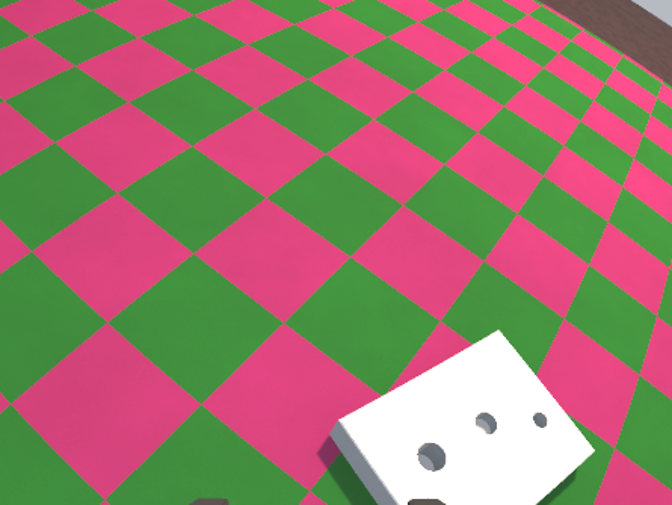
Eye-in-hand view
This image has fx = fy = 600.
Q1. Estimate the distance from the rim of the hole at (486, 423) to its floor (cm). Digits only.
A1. 0.5

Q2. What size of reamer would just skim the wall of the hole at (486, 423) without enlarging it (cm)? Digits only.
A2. 0.9

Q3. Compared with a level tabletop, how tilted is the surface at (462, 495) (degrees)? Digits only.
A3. 0

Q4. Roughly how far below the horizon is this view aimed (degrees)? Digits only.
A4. 47

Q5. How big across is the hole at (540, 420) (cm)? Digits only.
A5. 0.7

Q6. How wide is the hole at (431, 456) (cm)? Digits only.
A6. 1.1

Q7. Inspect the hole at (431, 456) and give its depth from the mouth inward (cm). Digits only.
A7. 1.1

